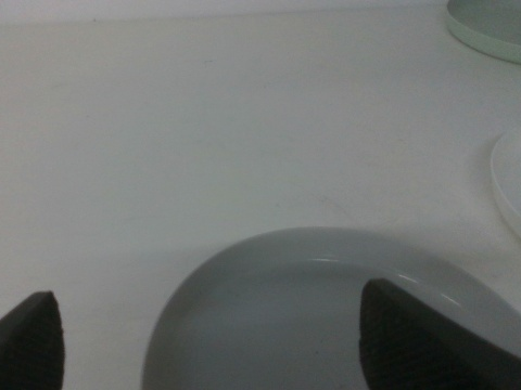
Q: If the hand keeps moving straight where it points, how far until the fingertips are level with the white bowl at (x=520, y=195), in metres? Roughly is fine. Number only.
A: 0.19
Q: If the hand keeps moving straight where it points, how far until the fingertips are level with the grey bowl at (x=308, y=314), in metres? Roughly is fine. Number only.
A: 0.11
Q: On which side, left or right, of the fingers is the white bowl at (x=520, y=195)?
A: right
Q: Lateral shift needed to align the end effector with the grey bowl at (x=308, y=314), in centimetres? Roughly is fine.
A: right by 5
